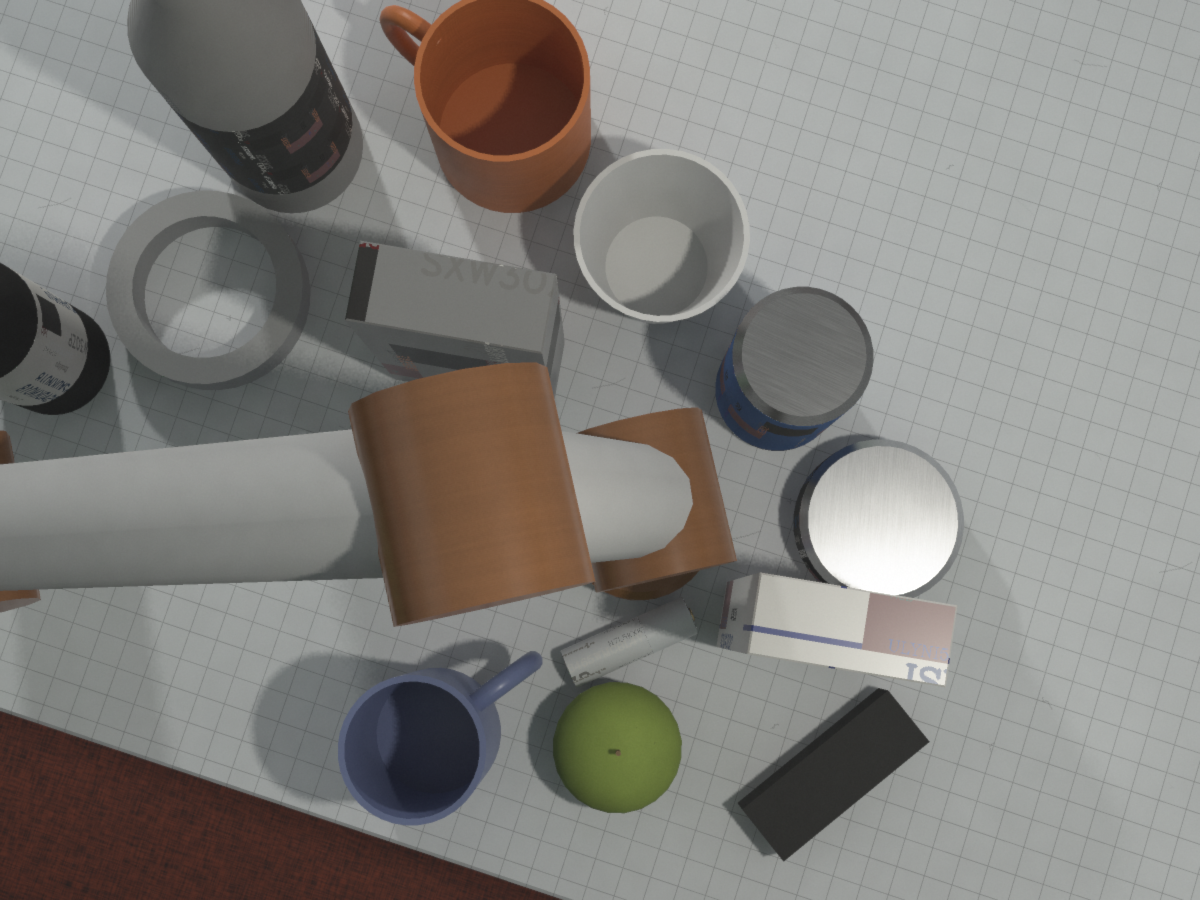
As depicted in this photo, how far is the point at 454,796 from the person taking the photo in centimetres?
80.9

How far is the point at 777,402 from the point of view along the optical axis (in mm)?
759

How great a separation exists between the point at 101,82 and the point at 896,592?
510 mm

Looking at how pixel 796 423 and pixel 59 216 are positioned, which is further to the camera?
pixel 59 216

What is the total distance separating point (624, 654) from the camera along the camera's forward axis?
2.784ft

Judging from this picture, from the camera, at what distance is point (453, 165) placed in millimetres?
834

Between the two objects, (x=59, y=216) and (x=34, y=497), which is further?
(x=59, y=216)

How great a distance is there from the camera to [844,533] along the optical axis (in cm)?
84.0

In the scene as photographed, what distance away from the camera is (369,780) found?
792mm

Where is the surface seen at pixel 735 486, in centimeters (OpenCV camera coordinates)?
(7.3, 2.0, 87.7)

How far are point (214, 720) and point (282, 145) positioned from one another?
0.305m

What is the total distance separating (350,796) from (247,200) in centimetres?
31.9

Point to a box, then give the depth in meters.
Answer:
[452,313], 0.707 meters

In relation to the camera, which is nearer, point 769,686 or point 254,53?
point 254,53

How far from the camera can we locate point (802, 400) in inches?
29.89

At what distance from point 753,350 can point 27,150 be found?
0.424m

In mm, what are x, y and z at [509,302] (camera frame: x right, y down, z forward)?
(-39, -64, 708)

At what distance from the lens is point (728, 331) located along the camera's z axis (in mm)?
886
